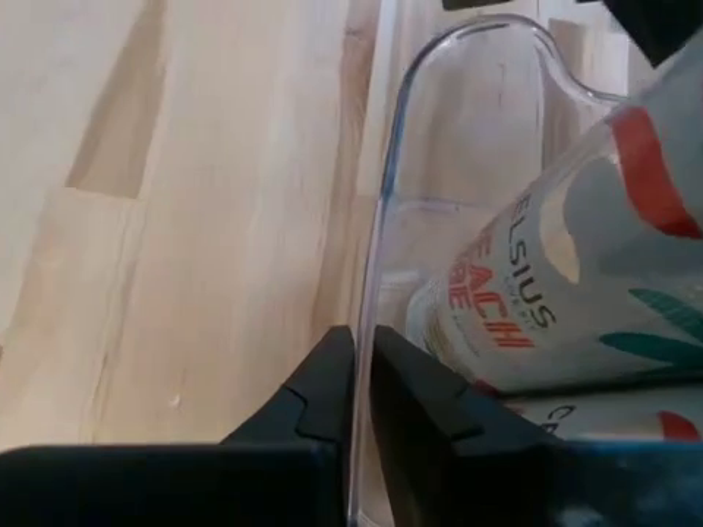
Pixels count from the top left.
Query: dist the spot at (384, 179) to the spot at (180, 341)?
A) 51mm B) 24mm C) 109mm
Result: C
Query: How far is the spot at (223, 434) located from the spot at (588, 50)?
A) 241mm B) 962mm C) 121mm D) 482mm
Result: A
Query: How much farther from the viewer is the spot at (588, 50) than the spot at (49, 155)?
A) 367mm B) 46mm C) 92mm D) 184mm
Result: B
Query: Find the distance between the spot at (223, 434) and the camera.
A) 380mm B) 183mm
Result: B
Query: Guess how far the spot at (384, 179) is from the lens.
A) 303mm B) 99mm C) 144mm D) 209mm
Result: D
